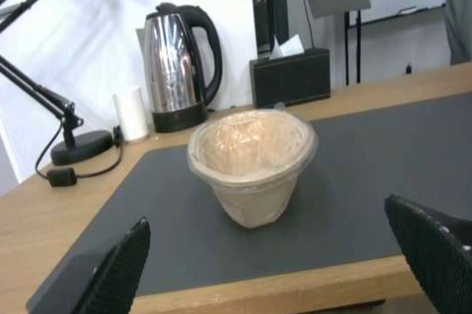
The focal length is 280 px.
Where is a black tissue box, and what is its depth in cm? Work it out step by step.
Position in the image: (293, 79)
Edge pixels: (251, 86), (329, 71)
Apparent size = sqrt((329 - 251)^2 + (86 - 71)^2) = 79 px
Real size: about 20.3 cm
Depth = focal length * real size / apparent size = 280 * 20.3 / 79 = 71.9 cm
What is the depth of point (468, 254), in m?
0.079
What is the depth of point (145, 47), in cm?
69.6
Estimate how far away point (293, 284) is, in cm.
22.7
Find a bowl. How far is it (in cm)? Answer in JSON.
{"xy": [251, 155], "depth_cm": 40.4}
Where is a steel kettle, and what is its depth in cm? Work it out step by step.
Position in the image: (181, 95)
Edge pixels: (144, 70), (221, 60)
Apparent size = sqrt((221 - 144)^2 + (70 - 60)^2) = 78 px
Real size: about 20.0 cm
Depth = focal length * real size / apparent size = 280 * 20.0 / 78 = 71.8 cm
